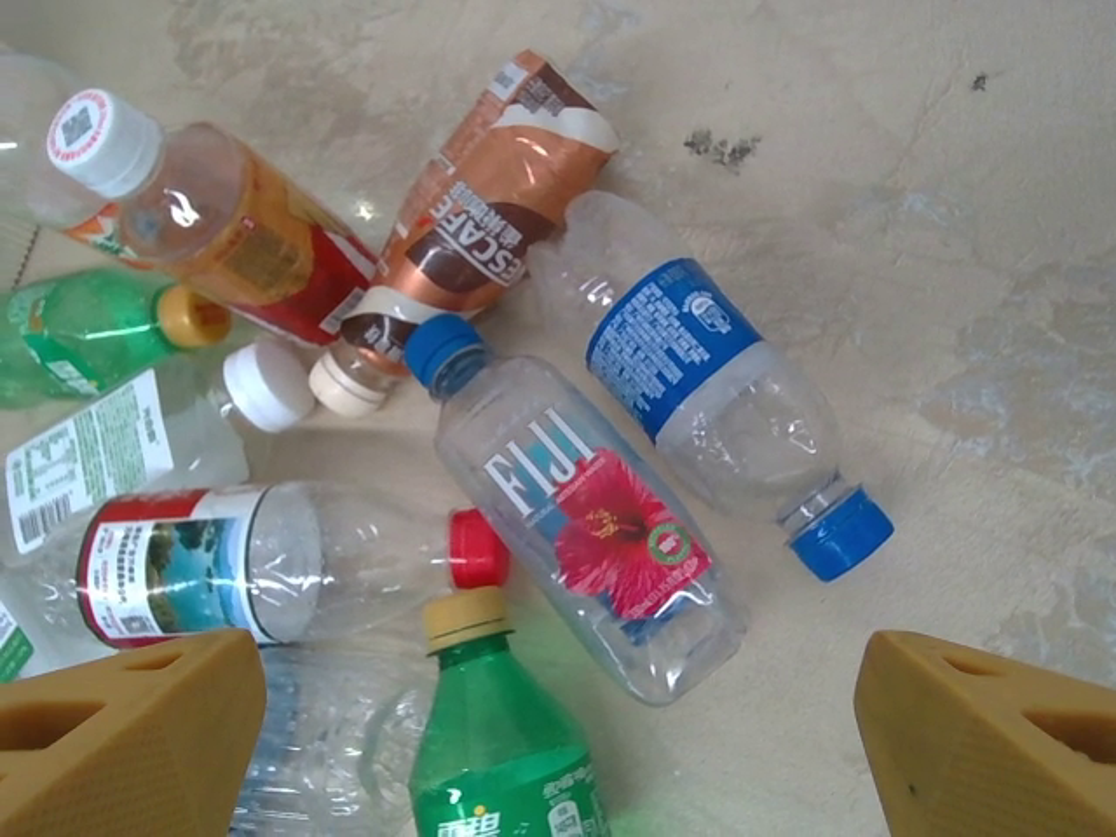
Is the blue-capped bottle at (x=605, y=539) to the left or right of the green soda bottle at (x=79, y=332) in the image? right
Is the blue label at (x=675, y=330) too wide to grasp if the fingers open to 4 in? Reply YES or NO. NO
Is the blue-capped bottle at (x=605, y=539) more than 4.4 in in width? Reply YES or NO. NO
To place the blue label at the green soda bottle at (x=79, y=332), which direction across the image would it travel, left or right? left
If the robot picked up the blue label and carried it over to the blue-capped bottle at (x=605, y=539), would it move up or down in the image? down
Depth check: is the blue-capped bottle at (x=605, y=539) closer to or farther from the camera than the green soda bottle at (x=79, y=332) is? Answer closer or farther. closer
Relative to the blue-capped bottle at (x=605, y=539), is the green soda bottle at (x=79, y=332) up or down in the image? up
